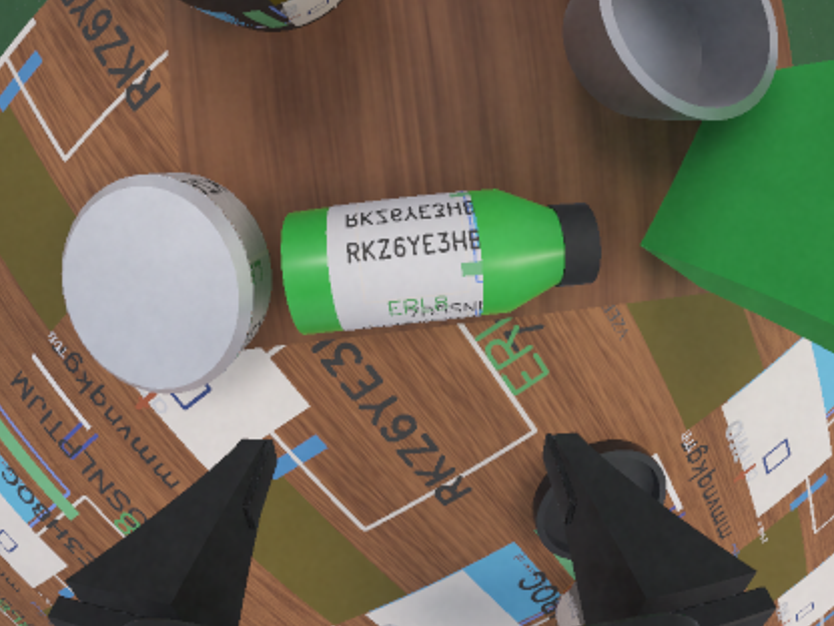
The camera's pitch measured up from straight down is 16°.
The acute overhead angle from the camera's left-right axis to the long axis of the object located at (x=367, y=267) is 6°.
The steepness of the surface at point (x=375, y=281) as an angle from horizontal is 5°.
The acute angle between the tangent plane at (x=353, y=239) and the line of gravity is 57°.
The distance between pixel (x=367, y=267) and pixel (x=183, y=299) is 0.069 m.
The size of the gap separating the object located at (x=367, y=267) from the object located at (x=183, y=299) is 0.015 m.
